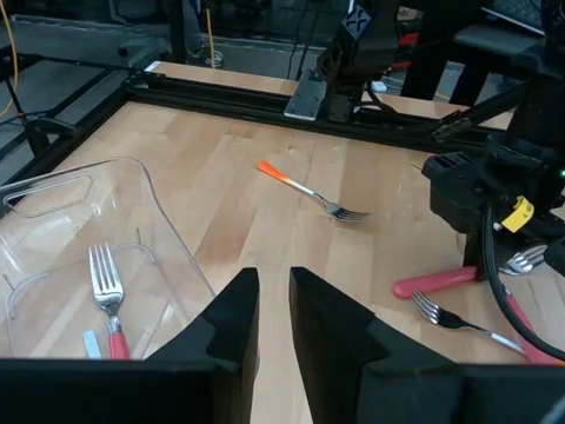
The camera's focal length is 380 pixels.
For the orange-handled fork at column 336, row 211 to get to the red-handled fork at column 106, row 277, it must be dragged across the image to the left.
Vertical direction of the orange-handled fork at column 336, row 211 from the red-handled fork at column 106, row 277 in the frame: up
